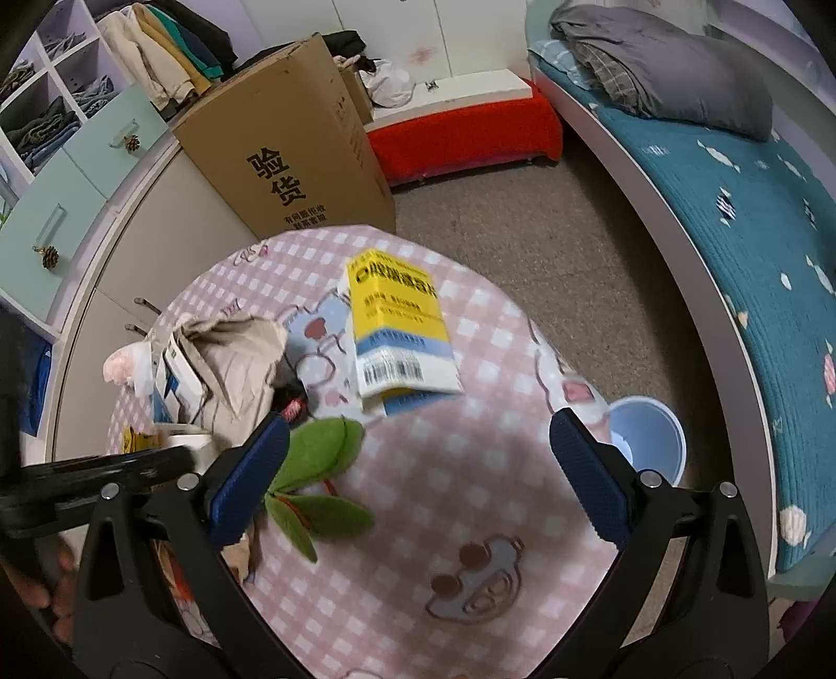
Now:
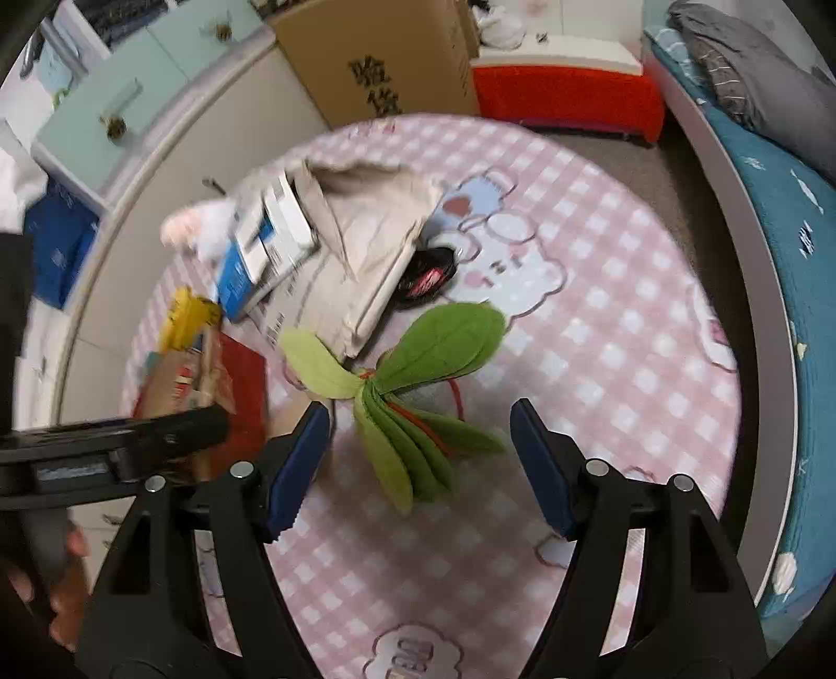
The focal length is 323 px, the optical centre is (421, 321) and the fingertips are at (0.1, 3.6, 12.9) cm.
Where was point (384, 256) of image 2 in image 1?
[253, 399]
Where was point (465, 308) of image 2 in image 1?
[324, 422]
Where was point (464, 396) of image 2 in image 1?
[339, 494]
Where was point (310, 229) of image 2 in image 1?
[200, 381]
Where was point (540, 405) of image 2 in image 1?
[397, 497]
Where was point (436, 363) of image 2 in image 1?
[307, 466]
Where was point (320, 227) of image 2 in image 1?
[206, 380]
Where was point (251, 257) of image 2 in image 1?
[168, 402]
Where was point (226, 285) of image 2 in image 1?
[159, 421]
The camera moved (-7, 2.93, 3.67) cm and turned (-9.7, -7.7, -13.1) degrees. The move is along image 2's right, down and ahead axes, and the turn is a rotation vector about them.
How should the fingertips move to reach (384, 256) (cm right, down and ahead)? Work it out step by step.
Same point in image 1: (253, 399)
Lens distortion: too large to triangulate
Estimated depth: about 17.0 cm
Right of the camera = (x - centre x) * depth / focal length = (384 - 421) * 17.0 / 323 = -1.9 cm
Down from the camera = (y - centre y) * depth / focal length = (256 - 321) * 17.0 / 323 = -3.4 cm
Offset = (right, down, depth) - fingertips = (-1.9, -3.4, 17.0) - (0.1, 3.6, 12.9) = (-2.0, -7.0, 4.1) cm
Between the fingers? no
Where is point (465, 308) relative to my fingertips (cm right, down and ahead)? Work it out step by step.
Same point in image 1: (324, 422)
Lens distortion: too large to triangulate
Estimated depth: about 17.3 cm
Right of the camera = (x - centre x) * depth / focal length = (465 - 421) * 17.3 / 323 = 2.4 cm
Down from the camera = (y - centre y) * depth / focal length = (308 - 321) * 17.3 / 323 = -0.7 cm
Offset = (right, down, depth) - fingertips = (2.4, -0.7, 17.3) - (0.1, 3.6, 12.9) = (2.3, -4.3, 4.4) cm
Between the fingers? no
